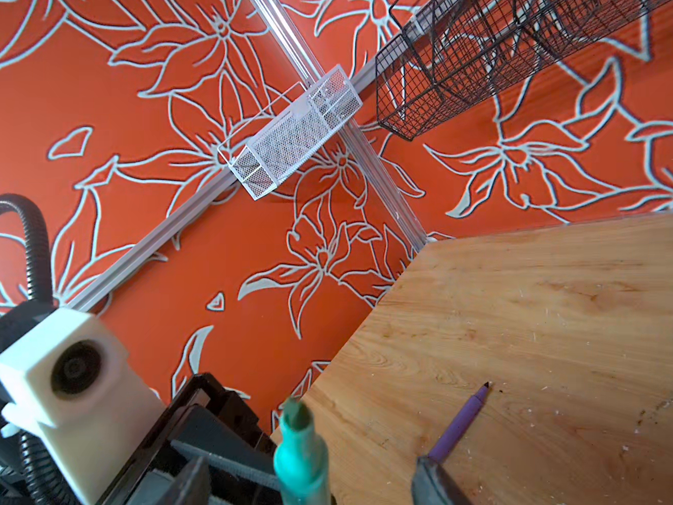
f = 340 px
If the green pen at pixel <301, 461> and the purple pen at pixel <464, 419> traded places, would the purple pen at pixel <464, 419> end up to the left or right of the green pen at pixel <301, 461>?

left

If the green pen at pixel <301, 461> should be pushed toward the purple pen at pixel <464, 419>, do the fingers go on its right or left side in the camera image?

left

